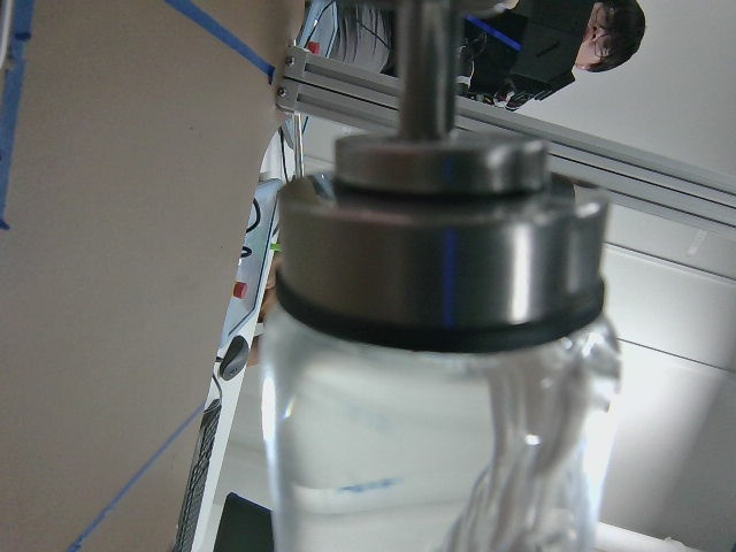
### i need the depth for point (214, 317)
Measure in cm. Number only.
61.6

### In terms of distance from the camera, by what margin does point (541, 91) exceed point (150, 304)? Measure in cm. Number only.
76.2

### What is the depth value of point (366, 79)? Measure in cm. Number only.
55.7

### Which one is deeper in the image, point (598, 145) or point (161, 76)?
point (598, 145)

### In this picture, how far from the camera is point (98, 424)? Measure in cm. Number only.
38.8

